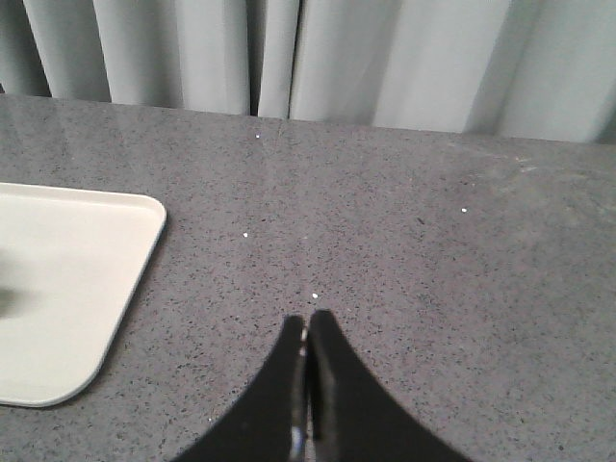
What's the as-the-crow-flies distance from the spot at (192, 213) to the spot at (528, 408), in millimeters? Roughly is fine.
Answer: about 340mm
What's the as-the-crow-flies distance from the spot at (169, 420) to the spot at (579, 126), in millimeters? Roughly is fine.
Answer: about 610mm
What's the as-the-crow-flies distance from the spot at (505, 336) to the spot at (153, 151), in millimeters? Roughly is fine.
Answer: about 422mm
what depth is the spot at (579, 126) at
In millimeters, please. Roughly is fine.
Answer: about 634mm
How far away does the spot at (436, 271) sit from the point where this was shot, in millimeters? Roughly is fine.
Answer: about 440mm
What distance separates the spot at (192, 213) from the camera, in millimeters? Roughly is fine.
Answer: about 483mm
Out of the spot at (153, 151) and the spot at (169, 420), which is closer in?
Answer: the spot at (169, 420)
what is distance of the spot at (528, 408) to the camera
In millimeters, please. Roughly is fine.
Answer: about 342mm
